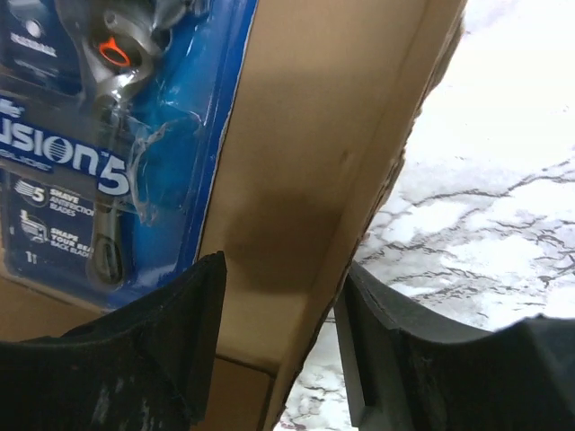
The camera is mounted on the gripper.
Question: i need the depth for the point at (455,327)
(in cm) Number only.
Answer: 7.2

Question: Guess how far the point at (532,382) is from the lens. (in cm) Number only.
Answer: 3.1

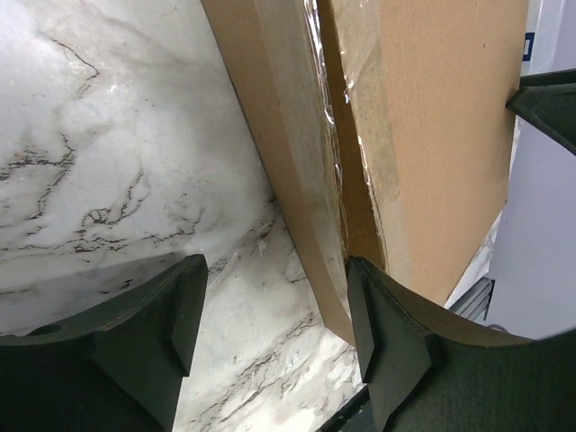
Question: i need the depth for the point at (288,157)
(in cm) Number only.
Answer: 14.7

Question: Guess how far the point at (313,78) is from the lens. (in cm) Number only.
Answer: 10.6

